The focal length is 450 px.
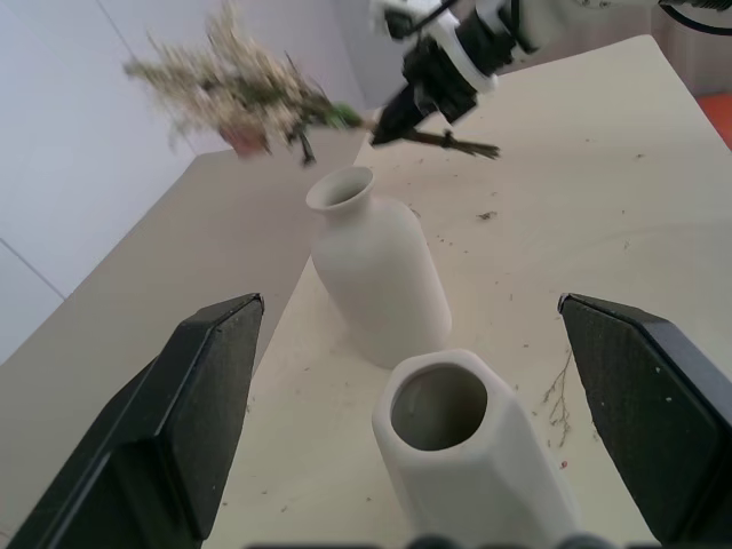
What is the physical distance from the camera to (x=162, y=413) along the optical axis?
0.061 m

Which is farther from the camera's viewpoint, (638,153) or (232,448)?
(638,153)

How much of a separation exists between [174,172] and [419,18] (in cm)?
64.9

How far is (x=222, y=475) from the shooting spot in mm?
77

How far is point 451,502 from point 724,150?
1.344 ft

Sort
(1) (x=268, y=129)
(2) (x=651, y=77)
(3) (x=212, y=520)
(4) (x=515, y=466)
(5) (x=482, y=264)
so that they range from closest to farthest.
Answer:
(3) (x=212, y=520)
(4) (x=515, y=466)
(1) (x=268, y=129)
(5) (x=482, y=264)
(2) (x=651, y=77)

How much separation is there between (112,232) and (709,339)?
77.6 centimetres

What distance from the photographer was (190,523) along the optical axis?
0.219ft

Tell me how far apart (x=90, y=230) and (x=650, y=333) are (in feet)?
2.561

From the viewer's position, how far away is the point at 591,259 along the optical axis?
34.9 cm

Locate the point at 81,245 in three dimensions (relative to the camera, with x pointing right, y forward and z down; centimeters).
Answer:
(-43.0, 67.2, -4.9)

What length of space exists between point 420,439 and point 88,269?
69.5 centimetres

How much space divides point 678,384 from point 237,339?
0.075 metres

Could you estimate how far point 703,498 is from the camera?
63mm

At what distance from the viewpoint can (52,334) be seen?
58.2 cm

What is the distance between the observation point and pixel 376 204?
285mm

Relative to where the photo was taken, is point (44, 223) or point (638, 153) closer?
point (638, 153)

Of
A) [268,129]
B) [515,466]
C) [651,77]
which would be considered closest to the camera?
[515,466]

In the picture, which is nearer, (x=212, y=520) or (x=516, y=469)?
(x=212, y=520)

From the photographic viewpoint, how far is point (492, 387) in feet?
0.448

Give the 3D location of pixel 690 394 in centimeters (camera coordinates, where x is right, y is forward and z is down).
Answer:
(4.7, 6.4, 1.7)

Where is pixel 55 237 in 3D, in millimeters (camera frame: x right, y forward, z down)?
(-447, 639, -58)

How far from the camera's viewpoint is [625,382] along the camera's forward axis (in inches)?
3.13
